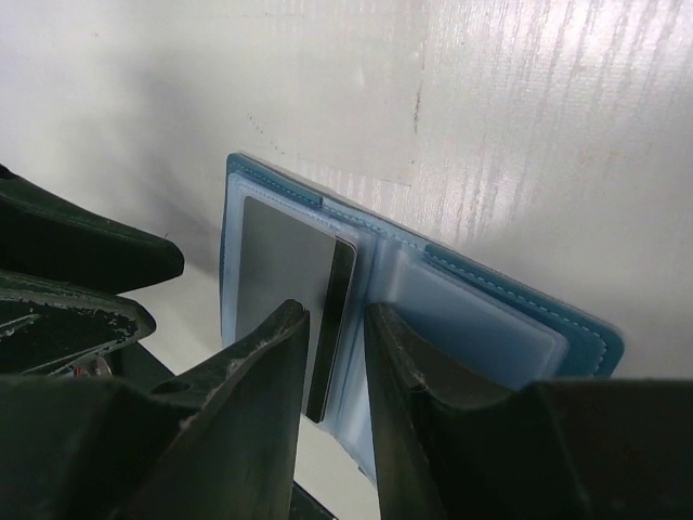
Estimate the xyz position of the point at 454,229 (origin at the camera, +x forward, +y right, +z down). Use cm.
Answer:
(12.6, 3.3, -0.8)

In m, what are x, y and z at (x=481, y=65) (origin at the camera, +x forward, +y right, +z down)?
(0.109, 0.036, -0.049)

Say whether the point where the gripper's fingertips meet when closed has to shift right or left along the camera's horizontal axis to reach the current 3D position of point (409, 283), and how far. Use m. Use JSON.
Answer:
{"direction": "right", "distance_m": 0.023}

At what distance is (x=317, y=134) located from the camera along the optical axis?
151 mm

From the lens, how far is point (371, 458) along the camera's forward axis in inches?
6.48

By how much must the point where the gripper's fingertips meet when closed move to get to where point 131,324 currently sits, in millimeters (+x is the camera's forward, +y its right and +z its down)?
(5, -75, 6)

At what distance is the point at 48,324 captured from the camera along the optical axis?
151mm

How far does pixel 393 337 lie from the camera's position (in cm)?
10.4

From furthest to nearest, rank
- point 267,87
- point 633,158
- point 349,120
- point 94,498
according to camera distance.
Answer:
point 267,87
point 349,120
point 633,158
point 94,498

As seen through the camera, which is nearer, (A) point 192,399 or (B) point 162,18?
(A) point 192,399

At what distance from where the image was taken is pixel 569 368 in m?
0.109

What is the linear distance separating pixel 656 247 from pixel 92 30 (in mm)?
288

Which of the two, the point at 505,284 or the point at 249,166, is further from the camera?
the point at 249,166

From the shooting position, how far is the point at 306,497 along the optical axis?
8.61 inches

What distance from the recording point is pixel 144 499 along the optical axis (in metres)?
0.037

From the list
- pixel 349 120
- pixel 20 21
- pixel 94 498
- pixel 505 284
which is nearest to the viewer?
pixel 94 498

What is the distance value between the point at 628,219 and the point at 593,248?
0.39 inches

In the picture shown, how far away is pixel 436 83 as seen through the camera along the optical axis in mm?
118

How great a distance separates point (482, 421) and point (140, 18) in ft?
0.790

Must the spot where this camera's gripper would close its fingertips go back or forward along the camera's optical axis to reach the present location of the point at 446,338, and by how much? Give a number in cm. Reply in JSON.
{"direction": "back", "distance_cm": 2.0}

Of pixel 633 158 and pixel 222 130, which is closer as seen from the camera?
pixel 633 158

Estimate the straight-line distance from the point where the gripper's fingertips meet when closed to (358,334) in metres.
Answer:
0.013

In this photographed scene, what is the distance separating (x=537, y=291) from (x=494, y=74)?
5.8 centimetres

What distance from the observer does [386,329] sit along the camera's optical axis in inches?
4.35

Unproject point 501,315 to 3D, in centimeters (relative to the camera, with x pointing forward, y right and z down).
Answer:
(11.5, 4.3, 1.6)

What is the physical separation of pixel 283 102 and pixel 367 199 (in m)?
0.051

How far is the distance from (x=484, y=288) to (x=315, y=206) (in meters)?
0.066
